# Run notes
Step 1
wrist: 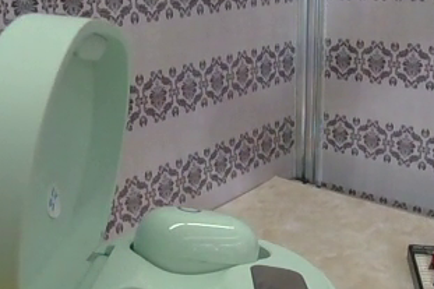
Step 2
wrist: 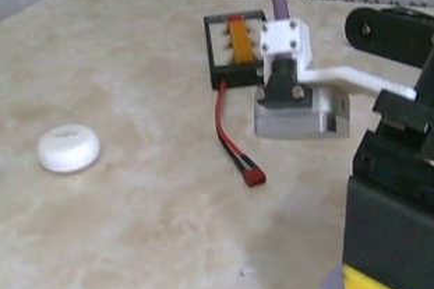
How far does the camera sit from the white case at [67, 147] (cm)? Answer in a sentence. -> In this image, the depth of the white case at [67, 147] is roughly 42.0 cm.
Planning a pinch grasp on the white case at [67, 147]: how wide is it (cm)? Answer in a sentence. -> For the white case at [67, 147], the width is 4.8 cm.
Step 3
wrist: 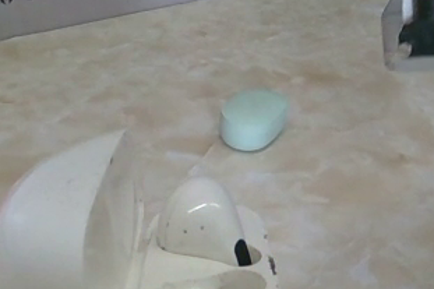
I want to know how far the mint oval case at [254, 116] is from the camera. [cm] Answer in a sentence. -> From the look of it, the mint oval case at [254, 116] is 38.3 cm from the camera.
